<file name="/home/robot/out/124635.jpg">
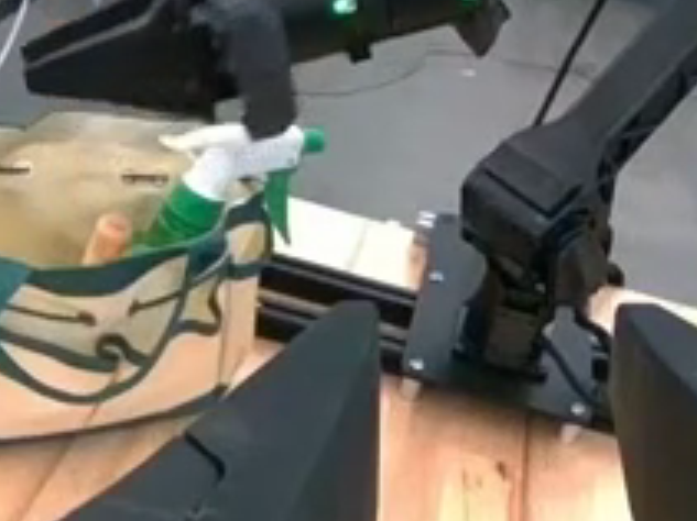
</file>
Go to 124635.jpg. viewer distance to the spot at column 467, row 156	2.945 metres.
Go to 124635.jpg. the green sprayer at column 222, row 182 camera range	0.596 metres.
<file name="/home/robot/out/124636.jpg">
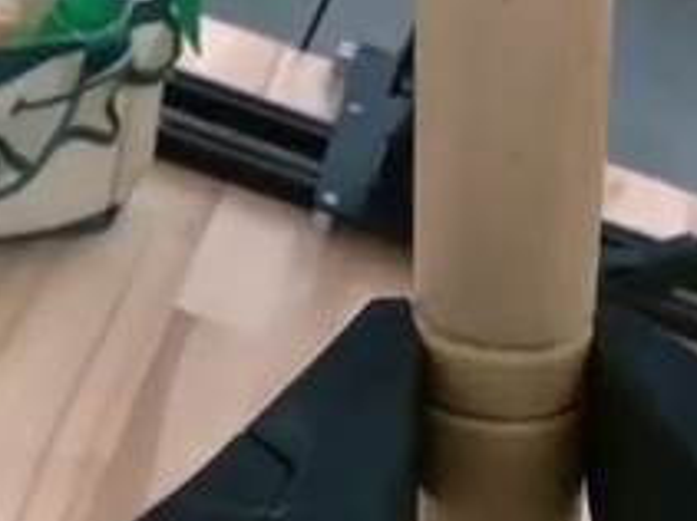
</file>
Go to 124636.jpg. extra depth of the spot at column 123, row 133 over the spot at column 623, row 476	0.441 metres.
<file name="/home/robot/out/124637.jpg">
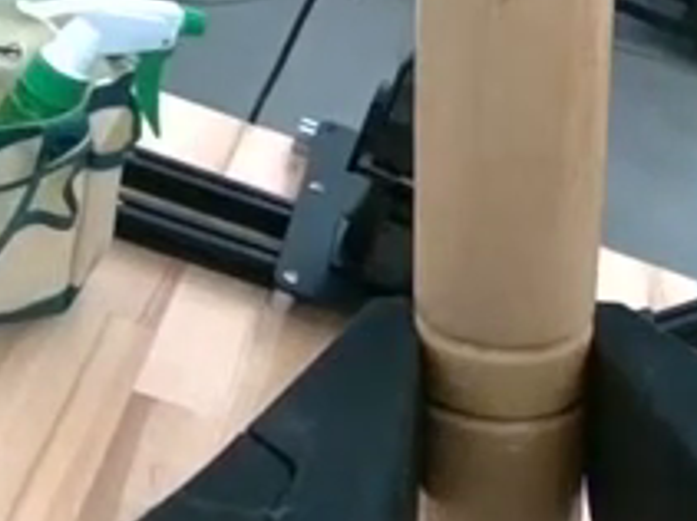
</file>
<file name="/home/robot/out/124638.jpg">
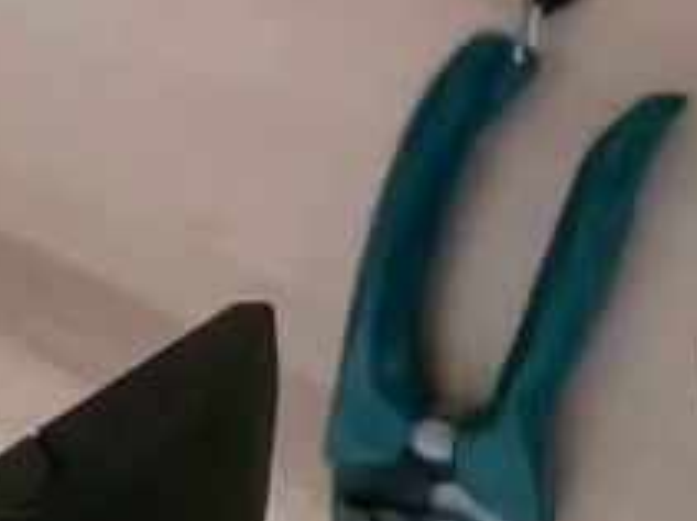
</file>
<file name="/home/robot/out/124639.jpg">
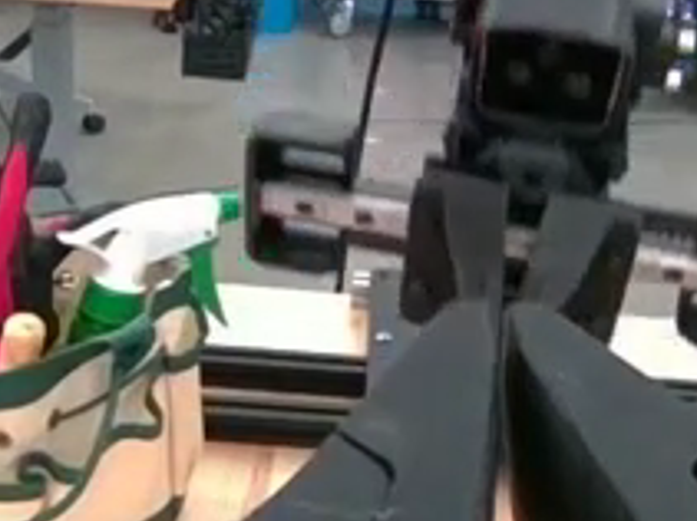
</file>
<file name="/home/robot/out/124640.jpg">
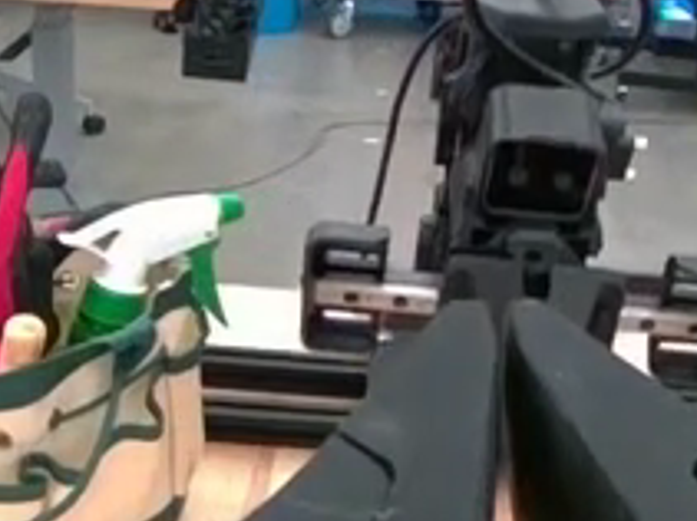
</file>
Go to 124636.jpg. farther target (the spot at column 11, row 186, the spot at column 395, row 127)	The spot at column 395, row 127.
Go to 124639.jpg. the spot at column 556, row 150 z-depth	0.333 metres.
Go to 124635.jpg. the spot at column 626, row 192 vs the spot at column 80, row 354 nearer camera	The spot at column 80, row 354.
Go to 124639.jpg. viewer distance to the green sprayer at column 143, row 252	0.532 metres.
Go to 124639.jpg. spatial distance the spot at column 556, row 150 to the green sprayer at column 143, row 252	0.261 metres.
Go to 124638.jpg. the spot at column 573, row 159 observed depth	0.199 metres.
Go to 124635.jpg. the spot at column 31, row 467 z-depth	0.589 metres.
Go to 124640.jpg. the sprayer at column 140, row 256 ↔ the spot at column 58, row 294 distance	0.043 metres.
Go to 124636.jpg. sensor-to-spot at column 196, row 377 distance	0.527 metres.
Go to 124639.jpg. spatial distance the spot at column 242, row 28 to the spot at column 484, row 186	1.914 metres.
